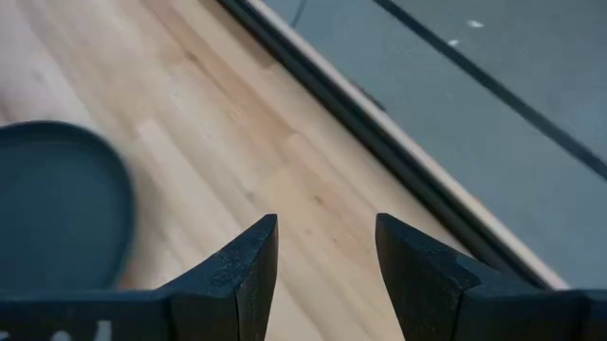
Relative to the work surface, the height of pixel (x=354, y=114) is 0.6 in.
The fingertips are 5.9 in off the work surface.
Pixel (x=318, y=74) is 0.7 in above the work surface.
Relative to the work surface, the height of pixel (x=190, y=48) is 0.0 in.
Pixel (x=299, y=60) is 0.6 in above the work surface.
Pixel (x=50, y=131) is 0.6 in above the work surface.
